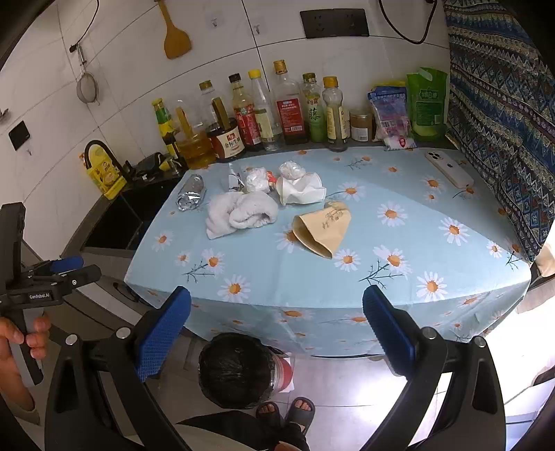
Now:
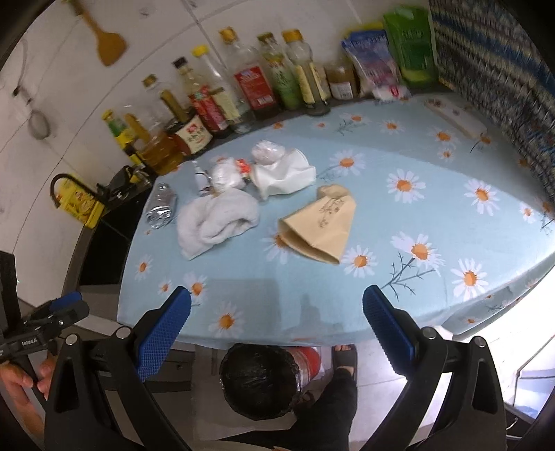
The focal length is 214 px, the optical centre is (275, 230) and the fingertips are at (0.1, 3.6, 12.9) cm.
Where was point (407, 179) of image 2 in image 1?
[394, 210]
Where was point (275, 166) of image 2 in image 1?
[296, 182]
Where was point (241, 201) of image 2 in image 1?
[267, 200]
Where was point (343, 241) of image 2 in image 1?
[338, 243]
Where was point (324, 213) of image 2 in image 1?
[328, 218]
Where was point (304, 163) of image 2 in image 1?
[318, 184]
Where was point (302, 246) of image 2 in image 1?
[307, 241]
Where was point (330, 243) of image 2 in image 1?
[328, 241]
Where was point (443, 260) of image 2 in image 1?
[412, 269]
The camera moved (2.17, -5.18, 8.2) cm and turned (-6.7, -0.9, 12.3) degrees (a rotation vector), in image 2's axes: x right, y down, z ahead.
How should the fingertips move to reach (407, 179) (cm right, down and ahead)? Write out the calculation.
Match in image 1: (394, 210)
Lens distortion: large, but it has little effect on this depth
Corrected for the turn = (394, 210) rotated by (6.7, 0.9, -12.3) degrees = (392, 158)
Parallax in y = 158 - 179 = -21 px
Pixels from centre = 158 - 230 = -72 px
Depth = (focal length * move down - pixels from centre * move ahead) / parallax = (214 * (-5.18) - (-72) * 8.2) / (-21) = (-1108.52 - (-590.4)) / (-21) = -518.12 / (-21) = 24.7 cm
Right of the camera ≈ 18.2 cm
Down from the camera ≈ -7.0 cm
Offset = (right, down, depth) - fingertips = (18.2, -7.0, 24.7) - (0.1, 3.6, 12.9) = (18.1, -10.6, 11.8) cm
Between the fingers? no
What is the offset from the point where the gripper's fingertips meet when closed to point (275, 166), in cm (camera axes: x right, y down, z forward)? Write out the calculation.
Match in image 1: (296, 182)
Lens distortion: small
Corrected for the turn = (296, 182) rotated by (6.7, 0.9, -12.3) degrees = (286, 151)
Parallax in y = 151 - 166 = -15 px
Pixels from centre = 151 - 230 = -79 px
Depth = (focal length * move down - pixels from centre * move ahead) / parallax = (214 * (-5.18) - (-79) * 8.2) / (-15) = (-1108.52 - (-647.8)) / (-15) = -460.72 / (-15) = 30.7 cm
Right of the camera ≈ 0.1 cm
Down from the camera ≈ -9.5 cm
Offset = (right, down, depth) - fingertips = (0.1, -9.5, 30.7) - (0.1, 3.6, 12.9) = (0.0, -13.1, 17.8) cm
Between the fingers? no
